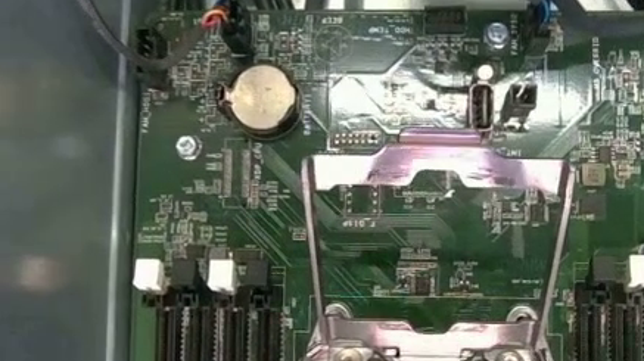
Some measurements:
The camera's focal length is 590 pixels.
Query: In the photo, does the cpu cover at (385, 167) lie right or left of the coin battery at (261, 96)?
Result: right
Query: Do you think the coin battery at (261, 96) is narrow enough for the gripper fingers if they open to 50 mm?
Result: yes
Query: Starting at the coin battery at (261, 96) in the picture, would you move down or up to reach the cpu cover at (385, 167)?
Result: down
